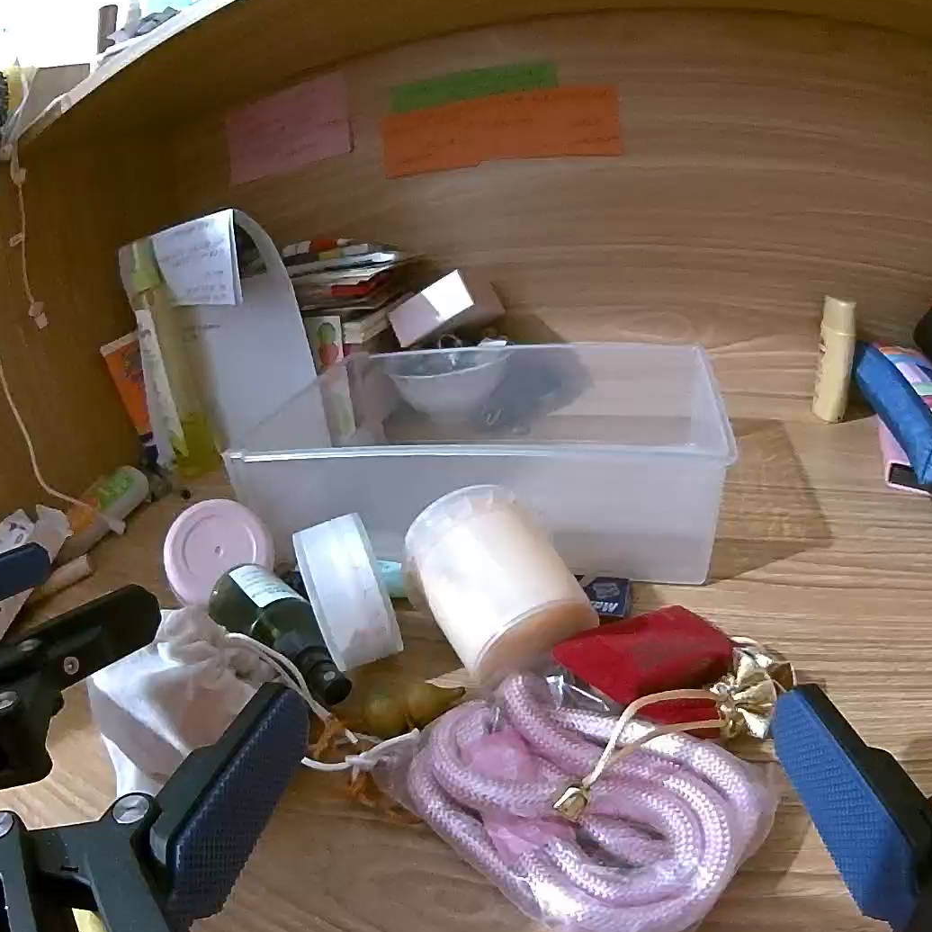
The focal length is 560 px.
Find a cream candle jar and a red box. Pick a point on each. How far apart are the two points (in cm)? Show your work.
Cream candle jar: pixel (492, 584), depth ≈ 19.9 cm
Red box: pixel (644, 657), depth ≈ 19.2 cm
Gap in the image plane ≈ 6.0 cm
Depth gap = 19.9 - 19.2 = 0.7 cm
Total distance = √(gap in the image plane² + depth gap²) = √(6.0² + 0.7²) = 6.0 cm
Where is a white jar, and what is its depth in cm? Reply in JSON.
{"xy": [349, 593], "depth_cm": 20.6}
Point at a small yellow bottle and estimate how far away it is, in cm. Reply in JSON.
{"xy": [835, 362], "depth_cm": 37.2}
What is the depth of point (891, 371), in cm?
33.1
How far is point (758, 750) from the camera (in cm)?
18.5
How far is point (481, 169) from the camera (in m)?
0.393
